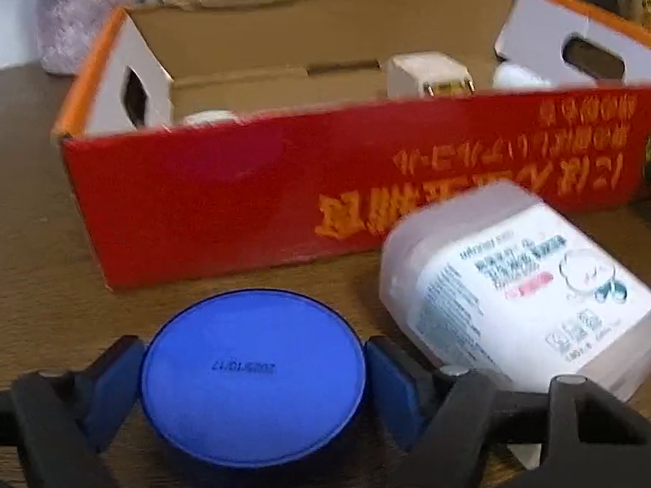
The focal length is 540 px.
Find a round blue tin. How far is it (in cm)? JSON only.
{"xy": [252, 380], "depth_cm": 14.2}
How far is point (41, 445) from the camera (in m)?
0.073
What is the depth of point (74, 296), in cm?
21.7
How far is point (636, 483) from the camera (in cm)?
5.3
